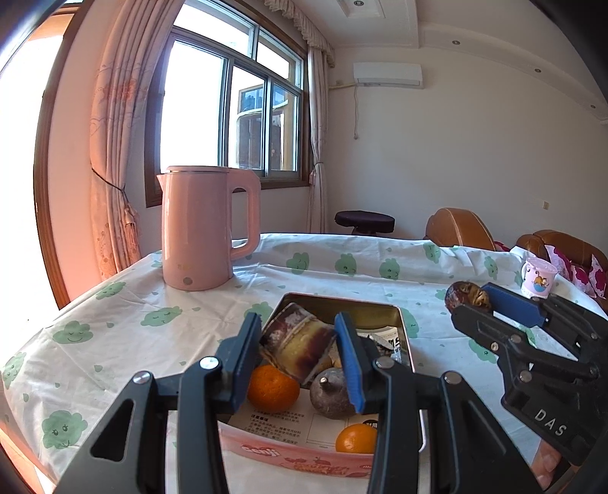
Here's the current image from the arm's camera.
How far off is the spot at pixel 256,105 from the round brown fruit seen at 331,393?
A. 3364 mm
B. 1989 mm
C. 1176 mm
D. 696 mm
B.
How far off is the spot at pixel 333,167 from the dark stool seen at 365,220?
A. 876 mm
B. 267 mm
C. 484 mm
A.
How far off is the pink tin seen at 285,456 from the pink kettle seen at 205,232?
A. 1277 mm
B. 660 mm
C. 341 mm
C.
How far off is the cloth-covered table seen at 114,342 from the spot at pixel 409,139?
A. 1734 mm
B. 2713 mm
C. 6640 mm
D. 4244 mm
B.
How far off is the spot at pixel 208,197 from the spot at pixel 378,371?
A. 97 mm
B. 357 mm
C. 187 mm
D. 684 mm
B.
How far off is the spot at pixel 252,449 from the spot at pixel 333,105?
A. 4148 mm
B. 2052 mm
C. 2917 mm
D. 1443 mm
C.
